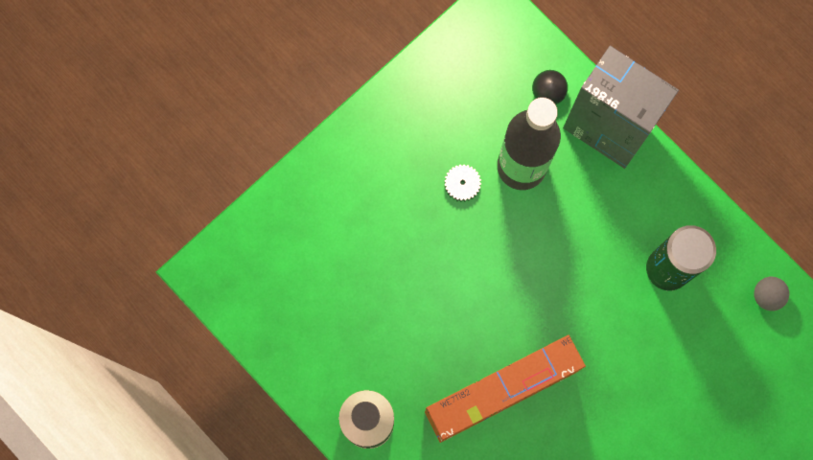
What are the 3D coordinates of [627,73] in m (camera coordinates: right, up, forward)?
(0.239, 0.170, 1.445)

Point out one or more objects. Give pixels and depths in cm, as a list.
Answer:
- bottle (366, 419): 139.4 cm
- ball (550, 86): 157.1 cm

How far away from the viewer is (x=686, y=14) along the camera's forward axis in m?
2.271

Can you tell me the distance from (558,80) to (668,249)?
0.845ft

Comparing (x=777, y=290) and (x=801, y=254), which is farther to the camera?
(x=801, y=254)

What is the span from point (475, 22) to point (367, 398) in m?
0.495

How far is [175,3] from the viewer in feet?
7.446

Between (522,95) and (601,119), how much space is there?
15.0 centimetres

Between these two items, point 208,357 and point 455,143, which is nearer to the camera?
point 455,143

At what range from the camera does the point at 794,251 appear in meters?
2.194

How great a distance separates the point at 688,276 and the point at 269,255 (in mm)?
483

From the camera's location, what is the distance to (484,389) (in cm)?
145.4

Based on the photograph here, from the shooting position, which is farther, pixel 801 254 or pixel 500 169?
pixel 801 254

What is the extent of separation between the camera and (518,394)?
1453 millimetres

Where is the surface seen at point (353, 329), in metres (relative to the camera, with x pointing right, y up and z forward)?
(-0.062, -0.116, 1.557)

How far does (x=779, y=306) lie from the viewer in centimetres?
153.5

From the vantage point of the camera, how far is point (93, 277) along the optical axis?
217.8 centimetres

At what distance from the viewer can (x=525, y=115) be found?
55.20 inches
